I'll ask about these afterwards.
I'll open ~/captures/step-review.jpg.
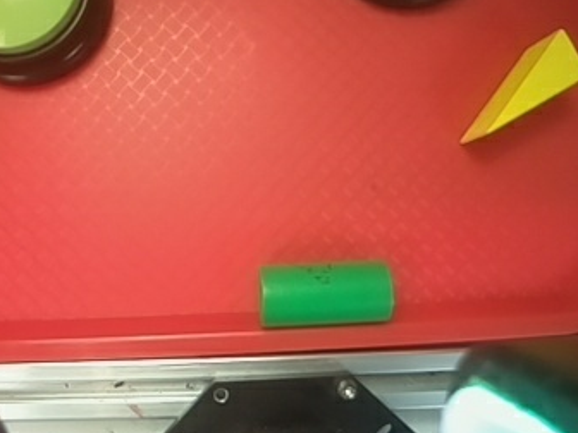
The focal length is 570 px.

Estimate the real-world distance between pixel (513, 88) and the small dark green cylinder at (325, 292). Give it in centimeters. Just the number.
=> 13.9
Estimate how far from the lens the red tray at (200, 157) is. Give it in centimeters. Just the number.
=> 28.7
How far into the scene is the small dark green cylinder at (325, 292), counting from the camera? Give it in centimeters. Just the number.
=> 26.5
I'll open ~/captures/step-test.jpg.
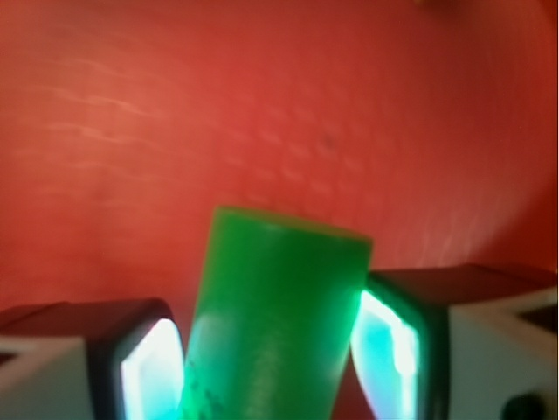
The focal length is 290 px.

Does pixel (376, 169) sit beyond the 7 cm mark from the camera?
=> yes
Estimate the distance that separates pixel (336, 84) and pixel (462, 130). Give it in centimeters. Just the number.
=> 4.6
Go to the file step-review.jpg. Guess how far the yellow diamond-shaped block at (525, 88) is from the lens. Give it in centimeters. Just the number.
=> 28.4
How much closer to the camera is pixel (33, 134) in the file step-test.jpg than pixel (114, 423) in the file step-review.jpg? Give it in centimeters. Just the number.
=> 20.0
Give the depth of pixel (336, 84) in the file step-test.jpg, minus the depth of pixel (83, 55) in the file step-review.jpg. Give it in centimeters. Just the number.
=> -19.2
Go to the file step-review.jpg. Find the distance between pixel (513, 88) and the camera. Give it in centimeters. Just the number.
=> 28.9
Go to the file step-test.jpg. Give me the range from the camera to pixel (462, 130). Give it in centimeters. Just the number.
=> 9.2
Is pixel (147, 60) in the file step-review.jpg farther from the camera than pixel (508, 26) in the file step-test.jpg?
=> yes
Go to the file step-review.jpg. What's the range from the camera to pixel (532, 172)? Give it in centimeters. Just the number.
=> 30.6
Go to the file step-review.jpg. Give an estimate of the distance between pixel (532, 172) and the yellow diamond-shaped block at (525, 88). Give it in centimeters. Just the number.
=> 4.7
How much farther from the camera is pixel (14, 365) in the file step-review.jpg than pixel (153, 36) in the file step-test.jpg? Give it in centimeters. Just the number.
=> 18.9
